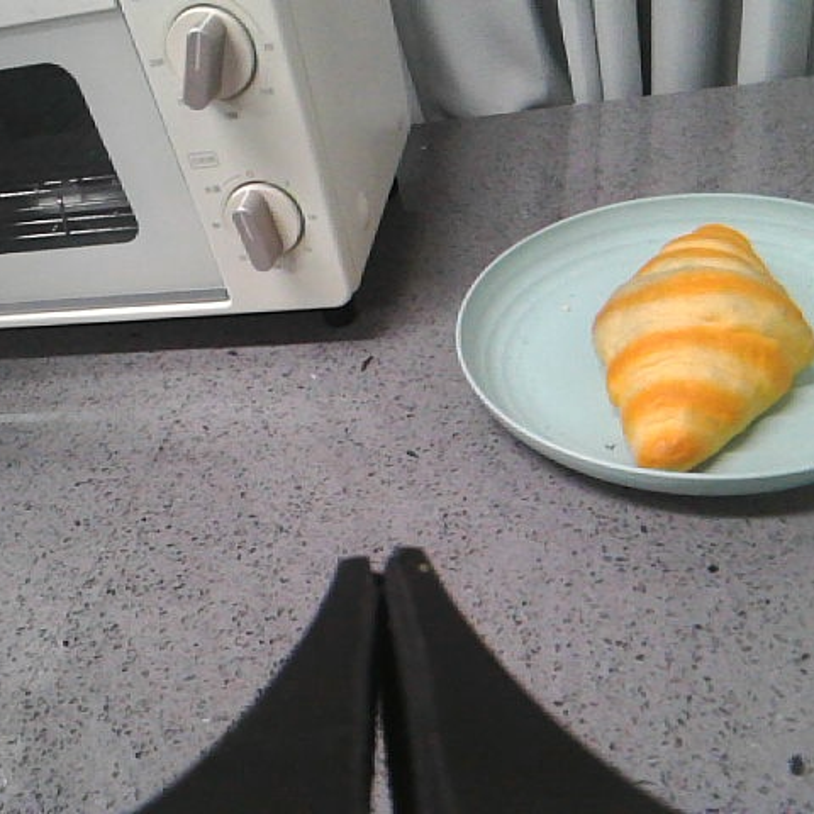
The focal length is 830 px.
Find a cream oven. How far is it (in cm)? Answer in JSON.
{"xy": [117, 111], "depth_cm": 37.1}
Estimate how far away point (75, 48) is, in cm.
35.5
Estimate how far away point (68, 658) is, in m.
0.306
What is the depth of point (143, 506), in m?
0.362
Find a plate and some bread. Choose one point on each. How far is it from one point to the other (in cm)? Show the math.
Plate: at (528, 360), depth ≈ 38.4 cm
Bread: at (702, 340), depth ≈ 31.1 cm
Difference in the image plane ≈ 5.3 cm
Depth difference = 38.4 - 31.1 = 7.3 cm
Straight-line distance = √(difference in the image plane² + depth difference²) = √(5.3² + 7.3²) = 9.0 cm
